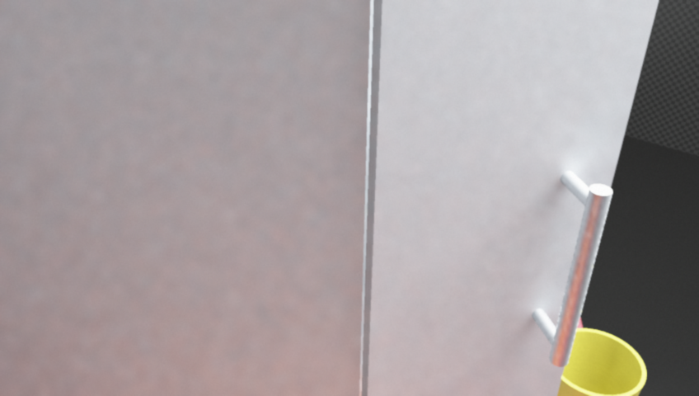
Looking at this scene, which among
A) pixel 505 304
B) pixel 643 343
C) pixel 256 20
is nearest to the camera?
pixel 256 20

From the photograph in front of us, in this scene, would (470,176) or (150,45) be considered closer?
(150,45)

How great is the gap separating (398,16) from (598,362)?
0.401 meters

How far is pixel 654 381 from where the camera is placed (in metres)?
1.772

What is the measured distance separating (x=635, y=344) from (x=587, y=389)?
4.803 ft

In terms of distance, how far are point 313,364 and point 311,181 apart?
5.21 inches

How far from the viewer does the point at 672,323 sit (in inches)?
77.30

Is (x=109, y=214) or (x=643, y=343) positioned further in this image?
(x=643, y=343)

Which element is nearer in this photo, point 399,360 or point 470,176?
point 470,176

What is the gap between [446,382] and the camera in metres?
0.425

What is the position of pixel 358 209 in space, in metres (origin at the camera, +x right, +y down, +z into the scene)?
(0.005, 0.006, 0.352)

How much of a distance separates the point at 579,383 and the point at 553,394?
138mm

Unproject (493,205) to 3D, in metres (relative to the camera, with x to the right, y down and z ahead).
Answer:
(0.078, 0.004, 0.357)

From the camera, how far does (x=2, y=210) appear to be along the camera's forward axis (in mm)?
350

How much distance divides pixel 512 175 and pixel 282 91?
129mm

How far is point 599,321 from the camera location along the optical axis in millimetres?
1969

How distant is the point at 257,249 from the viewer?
0.365 meters

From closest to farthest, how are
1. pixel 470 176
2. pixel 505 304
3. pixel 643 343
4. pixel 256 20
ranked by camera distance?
pixel 256 20 < pixel 470 176 < pixel 505 304 < pixel 643 343

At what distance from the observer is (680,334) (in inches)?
75.80

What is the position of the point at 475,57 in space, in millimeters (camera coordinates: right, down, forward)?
(59, -65, 308)

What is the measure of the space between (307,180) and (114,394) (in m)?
0.205

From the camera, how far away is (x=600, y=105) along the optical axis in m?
0.339

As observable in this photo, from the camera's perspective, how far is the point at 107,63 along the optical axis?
0.308 metres
